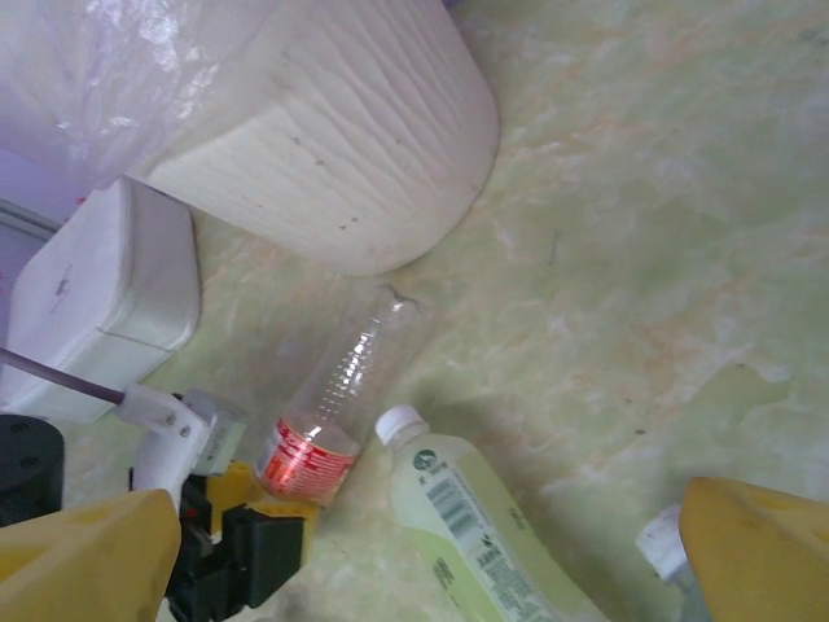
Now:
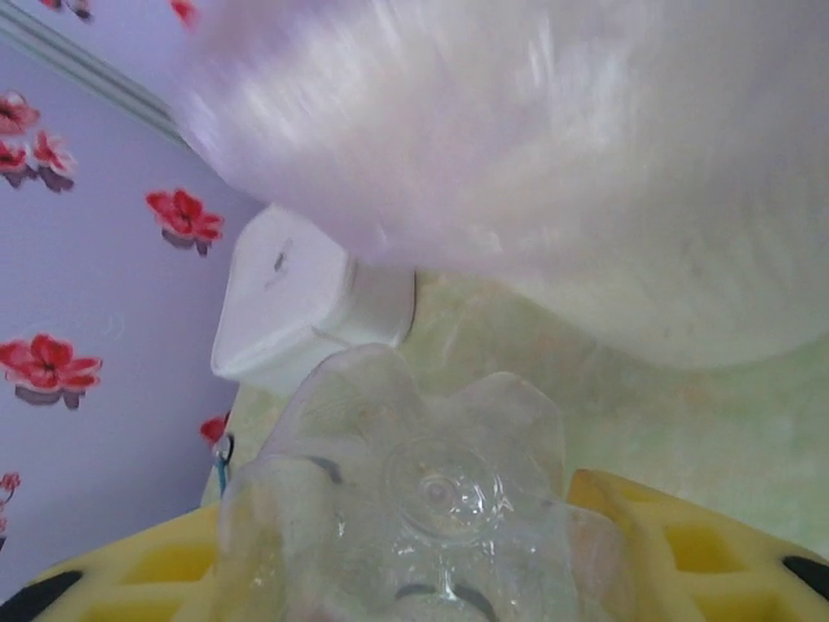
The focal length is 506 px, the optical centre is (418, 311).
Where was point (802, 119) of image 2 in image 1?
[262, 18]
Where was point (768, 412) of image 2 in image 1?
[439, 280]
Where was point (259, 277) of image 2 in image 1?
[43, 307]
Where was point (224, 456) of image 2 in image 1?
hidden
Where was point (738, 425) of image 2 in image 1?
[424, 295]
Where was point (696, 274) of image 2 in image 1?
[315, 159]
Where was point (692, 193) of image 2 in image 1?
[230, 70]
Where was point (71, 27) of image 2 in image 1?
out of view
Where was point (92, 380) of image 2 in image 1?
out of view
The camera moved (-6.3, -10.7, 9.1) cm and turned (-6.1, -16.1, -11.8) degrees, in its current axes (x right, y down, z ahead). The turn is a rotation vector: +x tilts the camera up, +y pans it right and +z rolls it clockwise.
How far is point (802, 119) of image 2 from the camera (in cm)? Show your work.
Match in image 1: (262, 18)
Lens distortion: small
Corrected for the turn = (262, 18) rotated by (6.1, 16.1, 11.8) degrees = (473, -61)
Parallax in x = 473 - 802 = -329 px
Pixels from centre = 473 - 418 = 55 px
Depth = (focal length * move right - pixels from centre * move ahead) / parallax = (506 * (-6.3) - 55 * 9.1) / (-329) = (-3187.8 - 500.5) / (-329) = -3688.3 / (-329) = 11.2 cm
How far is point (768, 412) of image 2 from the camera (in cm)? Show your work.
Match in image 1: (439, 280)
Lens distortion: small
Corrected for the turn = (439, 280) rotated by (6.1, 16.1, 11.8) degrees = (600, 243)
Parallax in y = 243 - 412 = -169 px
Pixels from centre = 243 - 311 = -68 px
Depth = (focal length * move down - pixels from centre * move ahead) / parallax = (506 * (-10.7) - (-68) * 9.1) / (-169) = (-5414.2 - (-618.8)) / (-169) = -4795.4 / (-169) = 28.4 cm
